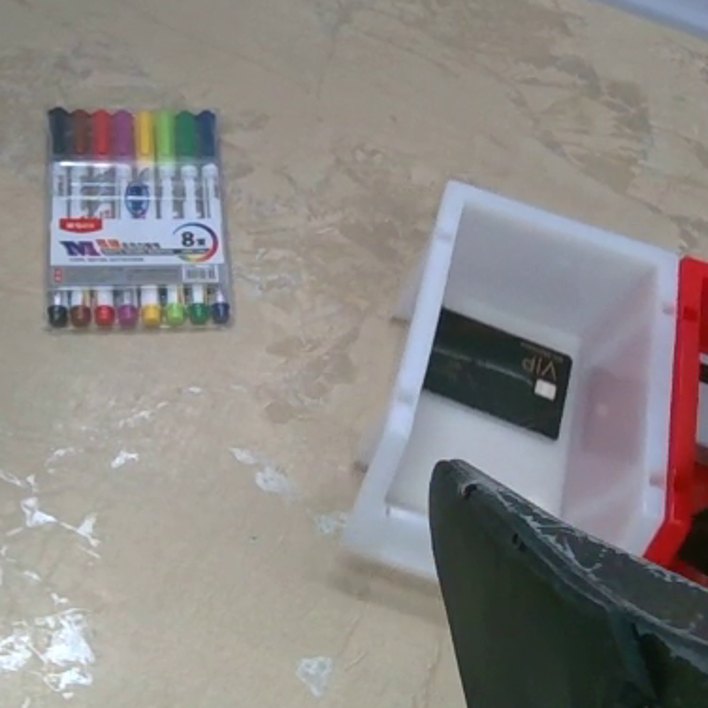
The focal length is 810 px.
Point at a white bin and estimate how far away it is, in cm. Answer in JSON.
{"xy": [569, 285], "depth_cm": 41.9}
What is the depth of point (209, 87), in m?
0.52
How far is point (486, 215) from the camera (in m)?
0.40
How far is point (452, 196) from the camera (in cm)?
39.6
